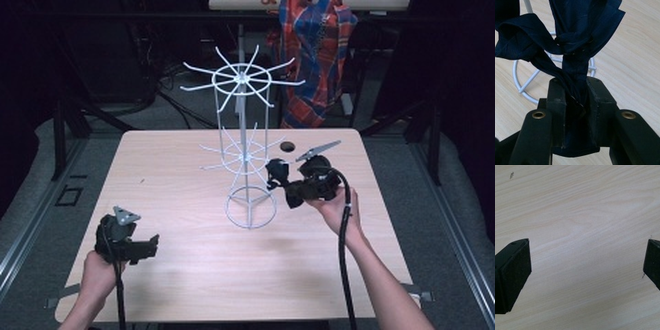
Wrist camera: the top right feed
Prompt: Let me know the depth of the dark blue cloth seen at (566, 38). [meters]
Response: 0.087

Prompt: Give the 3D distance separating the dark blue cloth seen at (566, 38) and the spot at pixel (652, 114). [meters]
Response: 0.206

Prompt: From the camera's point of view, is the spot at pixel (632, 68) more than 0.5 meters away?
Response: no

Prompt: Distance of the spot at pixel (632, 68) relative to the spot at pixel (543, 22) (meters)?
Response: 0.181

Prompt: Judging from the image, how far is the spot at pixel (629, 6) from the spot at pixel (513, 41) (meters)?
Response: 0.292

Prompt: Need depth of the spot at pixel (543, 22) from the camera. [meters]
Response: 0.305

